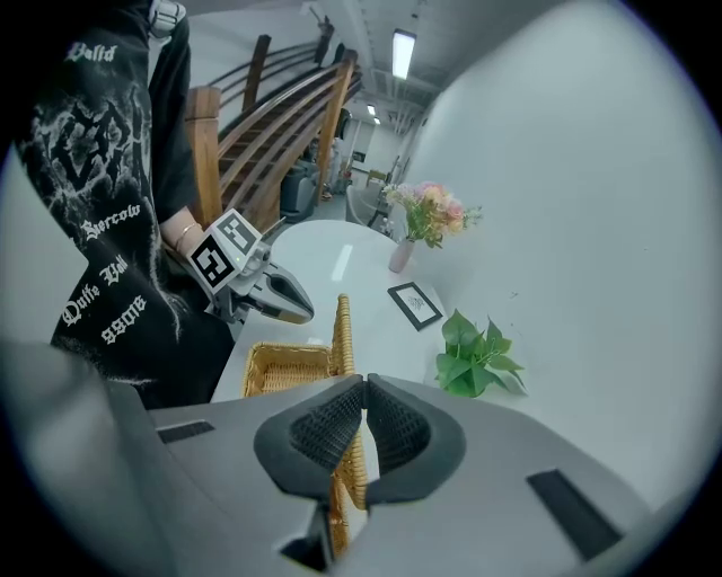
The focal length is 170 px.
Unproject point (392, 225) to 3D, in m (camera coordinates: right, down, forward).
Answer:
(0.244, -0.571, 1.449)

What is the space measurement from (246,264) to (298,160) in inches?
99.07

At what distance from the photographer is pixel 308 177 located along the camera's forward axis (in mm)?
1997

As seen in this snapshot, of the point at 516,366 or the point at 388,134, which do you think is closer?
the point at 516,366

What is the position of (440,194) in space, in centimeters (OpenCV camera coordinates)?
(18.5, -23.5, 36.6)

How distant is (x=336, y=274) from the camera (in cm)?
52.5

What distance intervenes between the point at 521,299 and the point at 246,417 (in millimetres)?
457

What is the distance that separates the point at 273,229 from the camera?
1.890 metres

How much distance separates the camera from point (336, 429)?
72 millimetres

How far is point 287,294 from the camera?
0.883 feet

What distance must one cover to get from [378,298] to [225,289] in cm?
39.3

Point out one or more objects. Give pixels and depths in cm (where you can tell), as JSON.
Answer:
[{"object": "box", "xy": [285, 371], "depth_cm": 27.6}, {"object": "lid", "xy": [342, 338]}]

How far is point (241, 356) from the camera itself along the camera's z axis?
0.288 meters

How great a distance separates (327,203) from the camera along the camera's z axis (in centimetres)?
317.4

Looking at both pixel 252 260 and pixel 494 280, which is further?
pixel 494 280

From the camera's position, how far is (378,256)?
0.660m

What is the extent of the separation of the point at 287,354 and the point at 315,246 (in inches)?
17.07

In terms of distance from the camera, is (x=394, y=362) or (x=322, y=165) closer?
(x=394, y=362)
